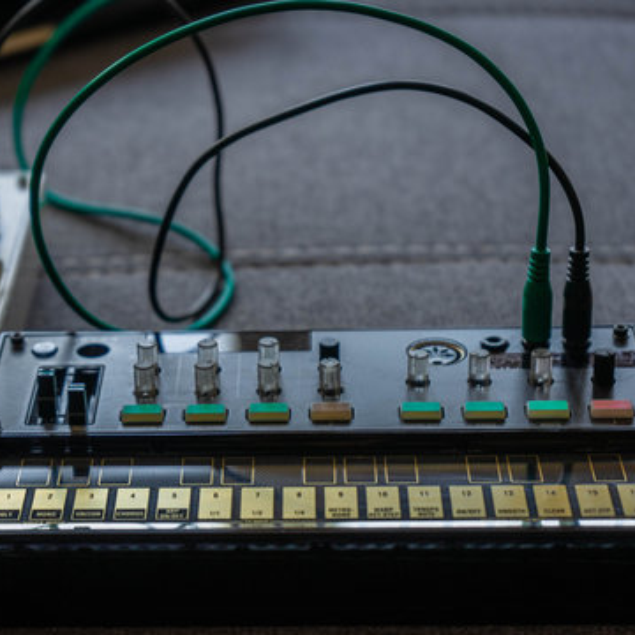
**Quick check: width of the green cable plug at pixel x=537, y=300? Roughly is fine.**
Approx. 1 cm

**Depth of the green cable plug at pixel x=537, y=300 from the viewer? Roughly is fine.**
Approx. 61 cm

